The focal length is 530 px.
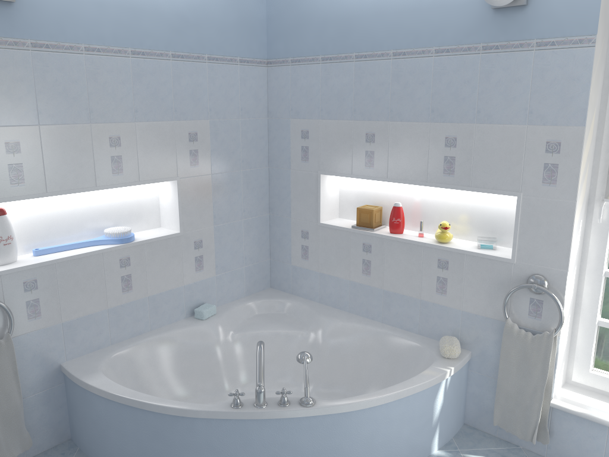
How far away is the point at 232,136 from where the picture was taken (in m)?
3.39

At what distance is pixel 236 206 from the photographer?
3.50 m

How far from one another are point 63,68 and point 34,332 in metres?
1.30

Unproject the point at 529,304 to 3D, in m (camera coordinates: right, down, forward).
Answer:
(1.12, 0.38, 2.62)

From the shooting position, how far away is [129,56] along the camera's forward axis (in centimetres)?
277

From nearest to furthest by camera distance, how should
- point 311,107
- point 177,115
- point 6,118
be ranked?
point 6,118, point 177,115, point 311,107

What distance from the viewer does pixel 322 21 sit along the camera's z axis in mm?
3154

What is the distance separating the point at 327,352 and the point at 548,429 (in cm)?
126

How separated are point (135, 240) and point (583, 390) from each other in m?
2.53

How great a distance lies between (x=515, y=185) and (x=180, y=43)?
197 cm

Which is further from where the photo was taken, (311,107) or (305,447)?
(311,107)

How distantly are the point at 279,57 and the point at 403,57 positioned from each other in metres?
0.93

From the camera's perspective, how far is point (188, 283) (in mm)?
3299

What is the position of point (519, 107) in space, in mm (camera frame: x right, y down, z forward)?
(1015, -572, 2491)

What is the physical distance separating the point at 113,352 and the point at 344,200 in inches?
66.8

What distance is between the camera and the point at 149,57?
2859mm

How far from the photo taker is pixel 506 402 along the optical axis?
8.96 feet

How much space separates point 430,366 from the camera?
8.96 ft

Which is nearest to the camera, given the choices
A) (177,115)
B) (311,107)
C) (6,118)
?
(6,118)

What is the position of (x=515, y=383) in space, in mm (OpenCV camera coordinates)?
(1073, 786, 2676)

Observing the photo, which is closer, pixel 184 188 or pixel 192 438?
pixel 192 438

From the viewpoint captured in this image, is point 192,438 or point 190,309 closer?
point 192,438

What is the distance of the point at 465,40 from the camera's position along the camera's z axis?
2605 mm
